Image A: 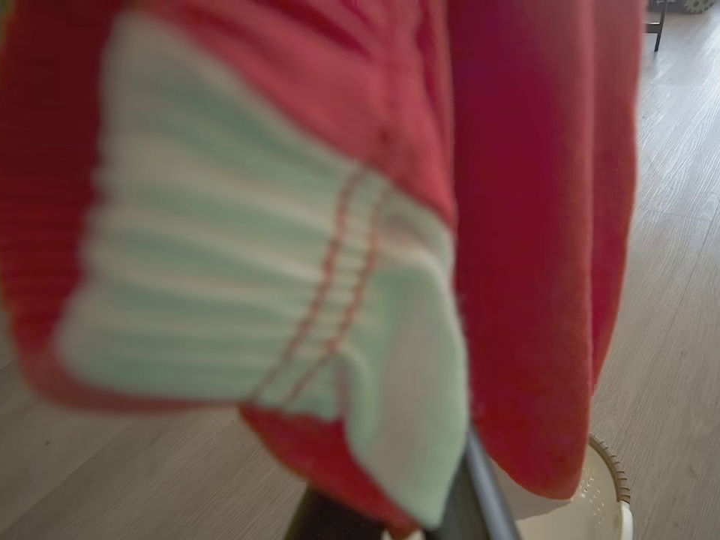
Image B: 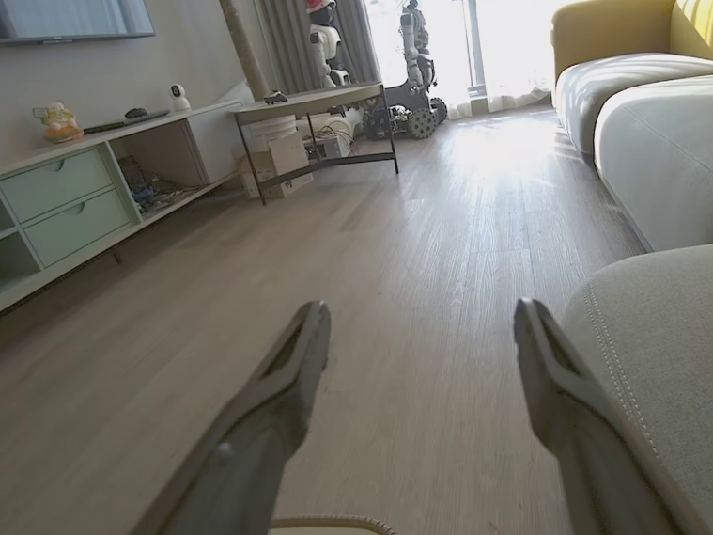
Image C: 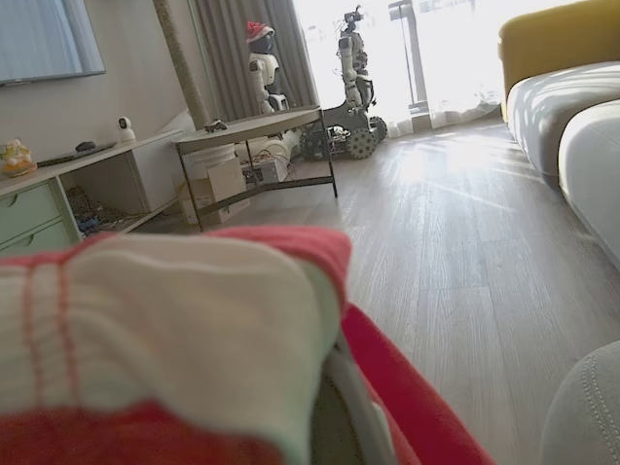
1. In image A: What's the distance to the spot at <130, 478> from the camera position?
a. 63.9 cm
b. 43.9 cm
a
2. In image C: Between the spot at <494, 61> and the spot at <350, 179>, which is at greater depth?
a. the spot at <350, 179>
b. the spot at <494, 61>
b
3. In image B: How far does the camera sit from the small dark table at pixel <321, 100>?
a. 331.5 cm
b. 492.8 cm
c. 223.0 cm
c
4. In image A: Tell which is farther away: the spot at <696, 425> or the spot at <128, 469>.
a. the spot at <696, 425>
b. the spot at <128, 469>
b
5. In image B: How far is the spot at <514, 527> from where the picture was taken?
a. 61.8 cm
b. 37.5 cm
a
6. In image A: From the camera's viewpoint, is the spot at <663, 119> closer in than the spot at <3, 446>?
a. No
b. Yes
a
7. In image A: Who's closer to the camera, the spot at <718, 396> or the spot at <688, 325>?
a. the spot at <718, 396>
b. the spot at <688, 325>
a
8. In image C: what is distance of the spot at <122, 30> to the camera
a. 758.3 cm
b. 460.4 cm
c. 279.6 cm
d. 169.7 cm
c
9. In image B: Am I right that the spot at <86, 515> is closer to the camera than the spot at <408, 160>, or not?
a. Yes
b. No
a
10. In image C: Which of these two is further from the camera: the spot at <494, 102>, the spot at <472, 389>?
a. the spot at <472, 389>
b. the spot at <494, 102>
b
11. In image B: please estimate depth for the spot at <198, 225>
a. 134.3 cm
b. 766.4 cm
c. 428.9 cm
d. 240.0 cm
d
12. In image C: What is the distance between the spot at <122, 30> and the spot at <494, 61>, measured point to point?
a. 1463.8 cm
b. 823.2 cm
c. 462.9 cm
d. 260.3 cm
d
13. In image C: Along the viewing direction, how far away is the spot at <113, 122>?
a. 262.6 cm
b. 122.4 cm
a
